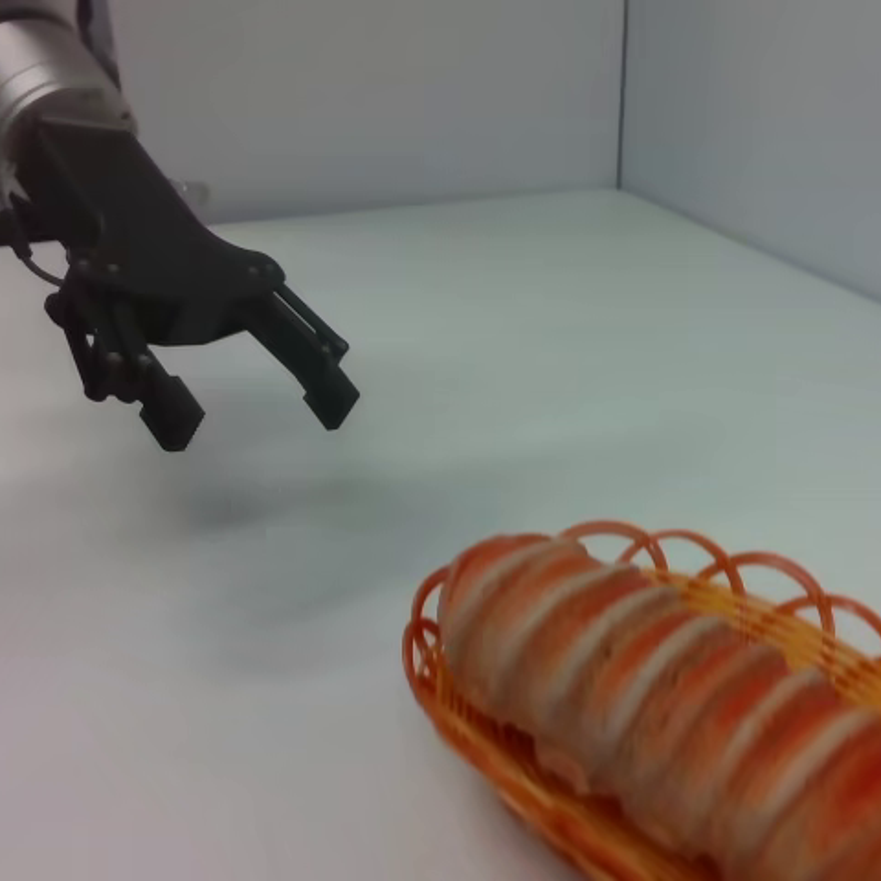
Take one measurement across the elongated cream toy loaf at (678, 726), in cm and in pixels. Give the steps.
True size: about 5.2 cm
Opposite edges: (628, 814), (734, 632)
Size in pixels = sqrt((734 - 628)^2 + (814 - 632)^2) = 211 px
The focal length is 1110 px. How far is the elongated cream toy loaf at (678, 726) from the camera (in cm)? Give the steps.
Depth = focal length * true size / size in pixels = 1110 * 5.2 / 211 = 27.4 cm
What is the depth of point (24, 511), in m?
0.468
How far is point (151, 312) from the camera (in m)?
0.392
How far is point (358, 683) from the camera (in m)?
0.364
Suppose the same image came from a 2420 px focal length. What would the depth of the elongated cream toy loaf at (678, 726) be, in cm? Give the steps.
Depth = focal length * true size / size in pixels = 2420 * 5.2 / 211 = 59.6 cm
